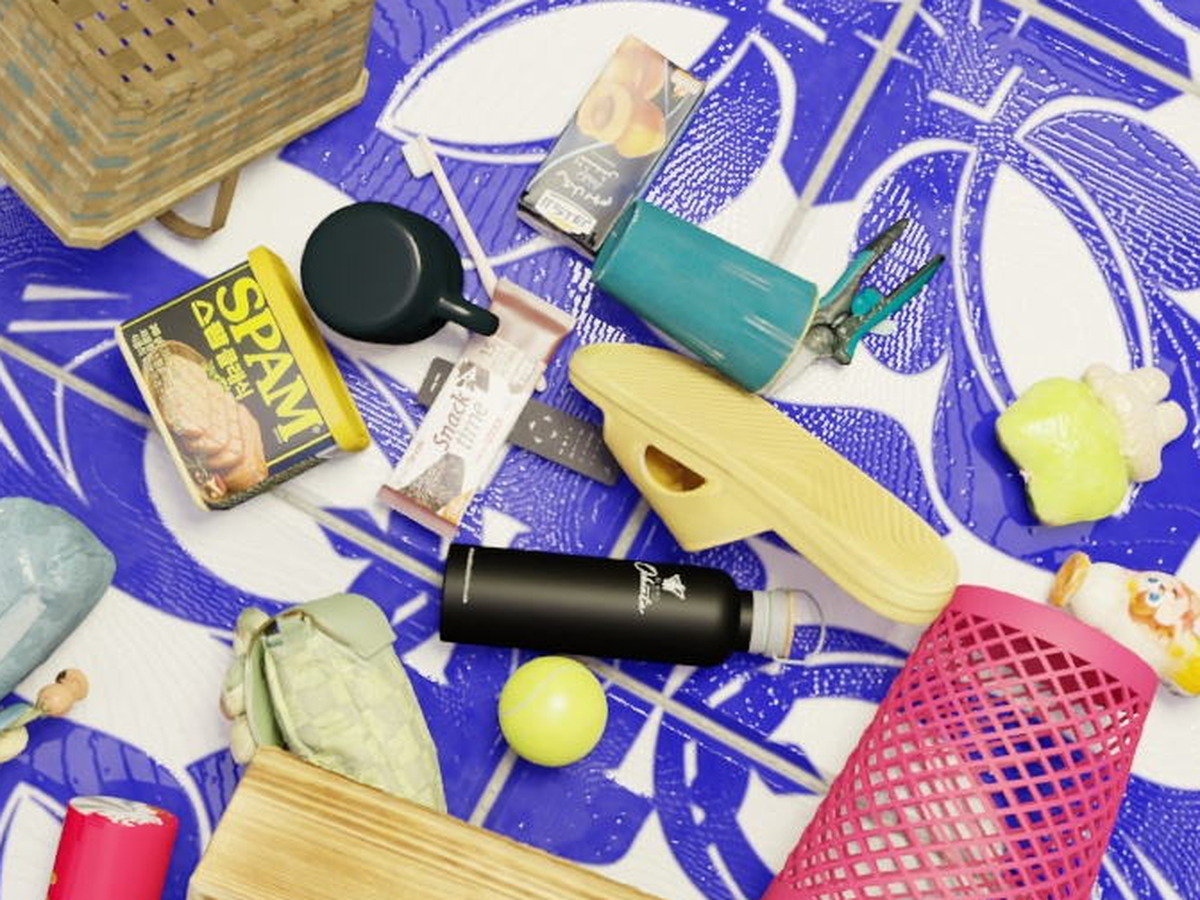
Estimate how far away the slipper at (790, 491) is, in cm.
98.2
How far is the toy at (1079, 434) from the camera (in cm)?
100.5
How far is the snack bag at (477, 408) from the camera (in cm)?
101.5
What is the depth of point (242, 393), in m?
0.971
